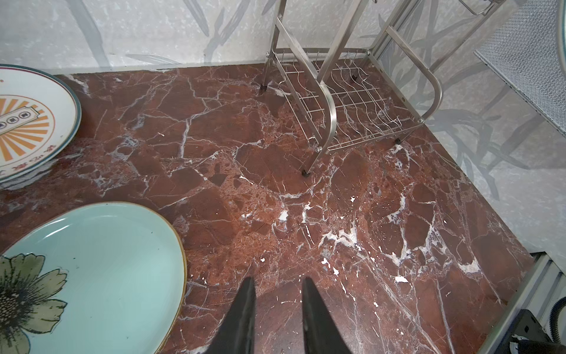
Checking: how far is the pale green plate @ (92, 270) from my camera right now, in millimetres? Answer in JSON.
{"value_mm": 242}

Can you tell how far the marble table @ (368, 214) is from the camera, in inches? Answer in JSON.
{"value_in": 16.0}

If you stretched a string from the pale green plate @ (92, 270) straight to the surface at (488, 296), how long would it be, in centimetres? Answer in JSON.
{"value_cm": 68.1}

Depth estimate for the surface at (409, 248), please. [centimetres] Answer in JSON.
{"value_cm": 39.9}

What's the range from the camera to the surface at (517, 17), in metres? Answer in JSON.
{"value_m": 0.432}

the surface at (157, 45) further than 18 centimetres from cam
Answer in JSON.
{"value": true}

